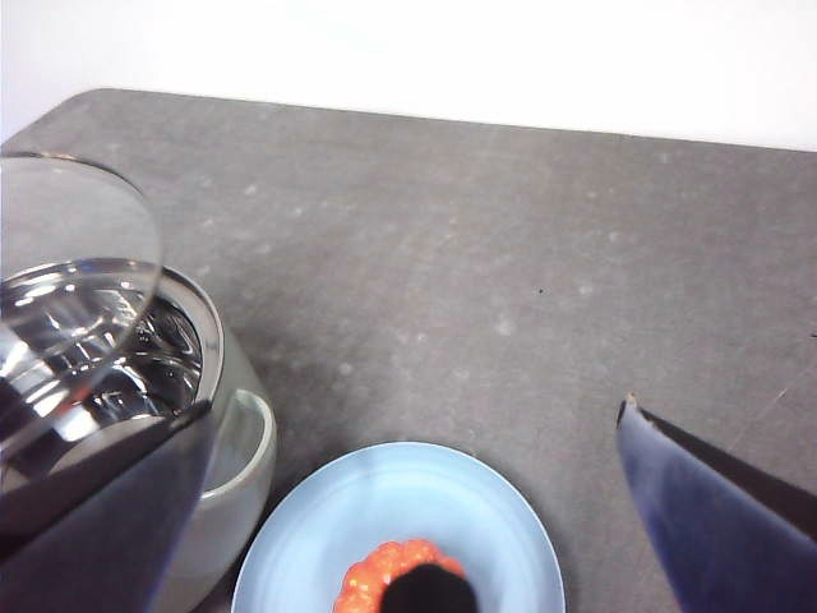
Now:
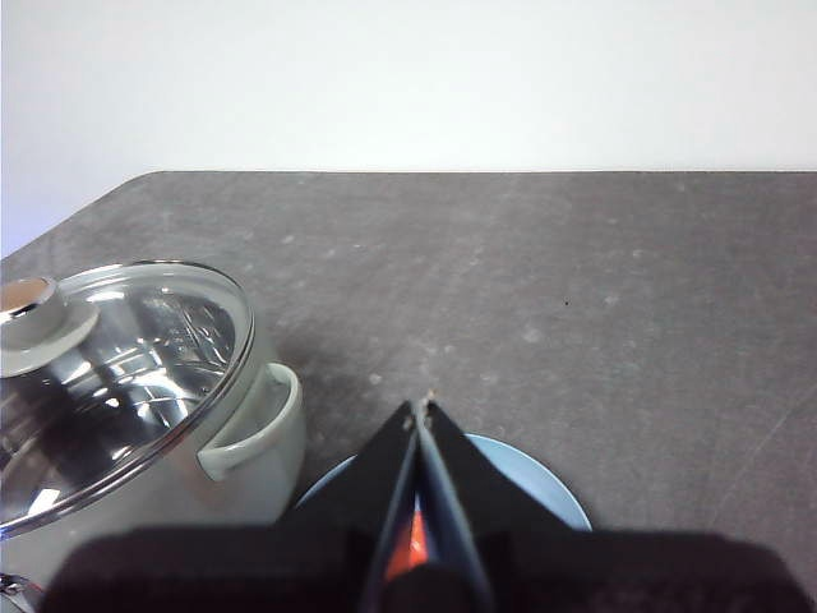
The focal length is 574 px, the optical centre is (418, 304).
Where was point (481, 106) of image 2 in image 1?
[463, 50]
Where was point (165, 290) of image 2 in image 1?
[122, 286]
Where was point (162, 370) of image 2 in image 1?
[122, 360]
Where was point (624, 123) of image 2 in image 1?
[613, 82]
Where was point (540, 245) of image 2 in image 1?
[517, 219]
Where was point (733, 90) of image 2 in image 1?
[729, 58]
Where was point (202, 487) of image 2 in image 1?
hidden
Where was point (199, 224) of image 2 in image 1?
[152, 162]
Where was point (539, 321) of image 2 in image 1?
[512, 310]
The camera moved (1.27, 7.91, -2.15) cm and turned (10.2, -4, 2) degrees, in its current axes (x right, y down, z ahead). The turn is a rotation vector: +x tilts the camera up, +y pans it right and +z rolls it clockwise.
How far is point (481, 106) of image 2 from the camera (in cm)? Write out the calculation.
In image 1: (463, 50)
Lens distortion: small
With the camera's turn undone = (463, 50) rotated by (-10.2, 4, -2) degrees = (493, 161)
Shift in y = 161 − 106 = 55 px
Pixels from centre = 161 − 304 = -143 px
Depth = (focal length × move down − pixels from centre × move ahead) / shift = (574 × 7.91 − (-143) × (-2.15)) / 55 = (4540.34 − 307.45) / 55 = 4232.89 / 55 = 77.0 cm
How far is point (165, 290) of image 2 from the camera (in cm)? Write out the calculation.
In image 1: (122, 286)
Lens distortion: small
With the camera's turn undone = (122, 286) rotated by (-10.2, 4, -2) degrees = (169, 397)
Shift in y = 397 − 290 = 107 px
Pixels from centre = 397 − 304 = 93 px
Depth = (focal length × move down − pixels from centre × move ahead) / shift = (574 × 7.91 − 93 × (-2.15)) / 107 = (4540.34 − (-199.95)) / 107 = 4740.29 / 107 = 44.3 cm
